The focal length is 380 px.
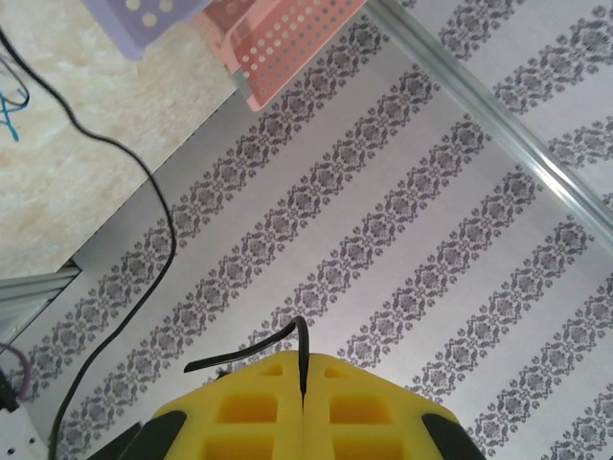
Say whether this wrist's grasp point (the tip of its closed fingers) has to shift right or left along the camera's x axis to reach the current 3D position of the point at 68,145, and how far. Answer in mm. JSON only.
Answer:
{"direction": "left", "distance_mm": 244}

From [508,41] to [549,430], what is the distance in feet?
2.25

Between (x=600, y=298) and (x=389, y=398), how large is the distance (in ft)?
2.74

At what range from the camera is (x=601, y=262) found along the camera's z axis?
2.284 ft

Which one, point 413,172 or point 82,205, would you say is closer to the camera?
point 82,205

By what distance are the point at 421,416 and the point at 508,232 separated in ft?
2.40

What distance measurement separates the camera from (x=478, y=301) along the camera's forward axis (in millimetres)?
694

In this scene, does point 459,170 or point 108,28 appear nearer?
point 108,28

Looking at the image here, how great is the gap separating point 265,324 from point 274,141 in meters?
0.34

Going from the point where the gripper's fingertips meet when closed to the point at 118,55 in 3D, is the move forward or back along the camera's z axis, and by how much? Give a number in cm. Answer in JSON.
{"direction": "forward", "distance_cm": 25.6}

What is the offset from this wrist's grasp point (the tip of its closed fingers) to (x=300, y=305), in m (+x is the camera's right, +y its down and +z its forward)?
(-0.001, 0.097, 0.596)

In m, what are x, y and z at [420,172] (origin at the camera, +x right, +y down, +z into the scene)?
(0.224, -0.111, 0.697)

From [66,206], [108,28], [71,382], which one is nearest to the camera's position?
[108,28]

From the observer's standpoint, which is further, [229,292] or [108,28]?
[229,292]

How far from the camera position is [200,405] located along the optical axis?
0.07 metres

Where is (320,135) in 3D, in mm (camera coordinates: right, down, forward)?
(37, -180, 696)

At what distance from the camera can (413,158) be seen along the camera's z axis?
2.288 ft

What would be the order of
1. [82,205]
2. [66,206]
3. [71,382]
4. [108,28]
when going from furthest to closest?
[71,382] > [82,205] > [66,206] > [108,28]

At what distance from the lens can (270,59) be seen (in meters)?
0.50

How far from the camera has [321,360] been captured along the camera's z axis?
0.09 meters

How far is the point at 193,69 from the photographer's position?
47.0 centimetres

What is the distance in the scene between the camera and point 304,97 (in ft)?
2.29

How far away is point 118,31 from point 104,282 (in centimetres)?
56.9

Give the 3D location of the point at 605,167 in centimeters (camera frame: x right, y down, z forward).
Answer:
(49.4, -10.6, 60.1)

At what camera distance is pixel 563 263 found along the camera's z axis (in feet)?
2.28

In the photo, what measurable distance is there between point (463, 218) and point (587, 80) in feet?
0.91

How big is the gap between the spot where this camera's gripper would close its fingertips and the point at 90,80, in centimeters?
36.5
